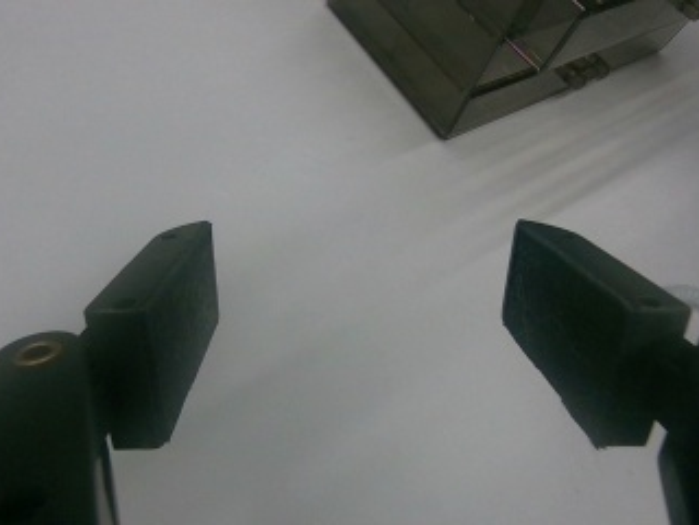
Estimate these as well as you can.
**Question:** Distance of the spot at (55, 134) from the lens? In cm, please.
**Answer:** About 22.5 centimeters

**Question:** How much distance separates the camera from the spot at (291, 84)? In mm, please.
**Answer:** About 278 millimeters

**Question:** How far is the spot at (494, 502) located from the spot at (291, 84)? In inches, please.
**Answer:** About 9.4 inches

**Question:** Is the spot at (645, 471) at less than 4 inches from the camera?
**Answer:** No

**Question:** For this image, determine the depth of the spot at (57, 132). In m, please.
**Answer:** About 0.227 meters

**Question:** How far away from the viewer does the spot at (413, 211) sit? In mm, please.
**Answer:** About 254 millimeters

